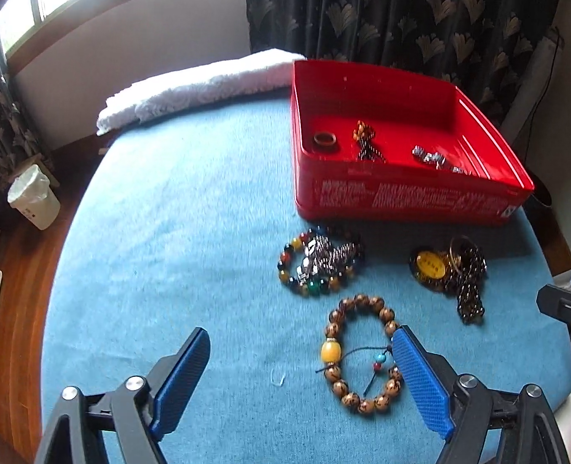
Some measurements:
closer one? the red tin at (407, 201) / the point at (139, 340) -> point at (139, 340)
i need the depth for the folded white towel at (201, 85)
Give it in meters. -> 0.324
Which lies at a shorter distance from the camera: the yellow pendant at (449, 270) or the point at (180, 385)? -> point at (180, 385)
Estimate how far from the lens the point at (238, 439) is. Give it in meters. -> 0.125
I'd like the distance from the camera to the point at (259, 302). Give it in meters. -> 0.182
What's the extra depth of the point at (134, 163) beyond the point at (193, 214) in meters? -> 0.052
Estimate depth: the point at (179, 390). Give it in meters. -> 0.071
